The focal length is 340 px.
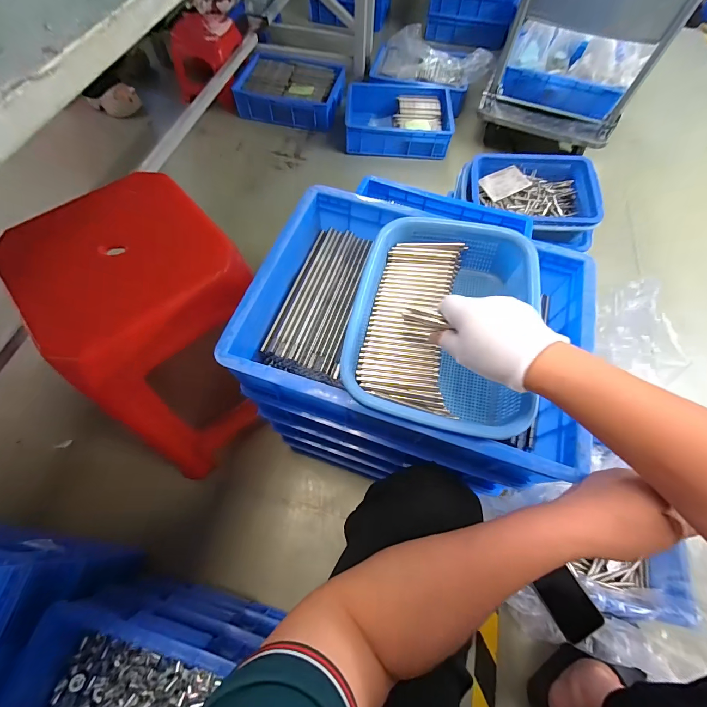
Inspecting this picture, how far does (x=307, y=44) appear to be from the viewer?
58.63 inches

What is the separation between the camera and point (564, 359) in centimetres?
28.5

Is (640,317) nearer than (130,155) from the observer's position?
Yes

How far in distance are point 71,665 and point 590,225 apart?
1236 millimetres

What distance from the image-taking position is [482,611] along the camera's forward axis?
0.281 m

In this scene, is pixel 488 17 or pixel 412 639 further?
pixel 488 17

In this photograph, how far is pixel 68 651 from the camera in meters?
0.452

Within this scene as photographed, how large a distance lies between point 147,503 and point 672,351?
1132 mm

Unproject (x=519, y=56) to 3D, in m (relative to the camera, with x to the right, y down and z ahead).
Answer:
(0.550, -0.984, 1.126)

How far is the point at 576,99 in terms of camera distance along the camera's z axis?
1130 millimetres

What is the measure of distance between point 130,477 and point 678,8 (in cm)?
177.1

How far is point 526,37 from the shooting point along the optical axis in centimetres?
108.5

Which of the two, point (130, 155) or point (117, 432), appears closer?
point (117, 432)

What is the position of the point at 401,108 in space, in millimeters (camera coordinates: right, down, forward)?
(187, -951, 1315)

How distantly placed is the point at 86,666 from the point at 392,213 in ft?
2.418

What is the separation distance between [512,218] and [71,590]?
1055 mm

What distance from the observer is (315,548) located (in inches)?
28.95

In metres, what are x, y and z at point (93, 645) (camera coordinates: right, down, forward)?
(-0.352, 0.396, 0.461)

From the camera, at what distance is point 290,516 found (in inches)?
29.87

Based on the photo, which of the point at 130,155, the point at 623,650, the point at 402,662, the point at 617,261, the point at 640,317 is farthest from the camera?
the point at 130,155

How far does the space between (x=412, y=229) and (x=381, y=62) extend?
1352mm

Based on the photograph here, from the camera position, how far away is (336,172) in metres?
1.326

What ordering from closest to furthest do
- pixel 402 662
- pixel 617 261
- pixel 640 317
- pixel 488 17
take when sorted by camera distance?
pixel 402 662, pixel 640 317, pixel 617 261, pixel 488 17
